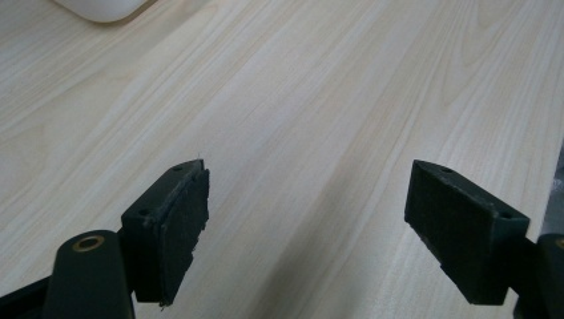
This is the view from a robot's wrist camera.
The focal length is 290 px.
How far does the spot at pixel (456, 101) lie from the point of view of this shot?

It's 179 mm away.

How far are the spot at pixel (540, 57) and the spot at pixel (456, 101) from each other?

Close to 79 mm.

Which is farther out, the spot at pixel (366, 162) or the spot at pixel (224, 57)?

Looks like the spot at pixel (224, 57).

Which has the lower depth value, the spot at pixel (370, 75) or the spot at pixel (403, 294)?

The spot at pixel (403, 294) is in front.

In this image, which is closer: the spot at pixel (417, 259) or the spot at pixel (540, 57)?

the spot at pixel (417, 259)

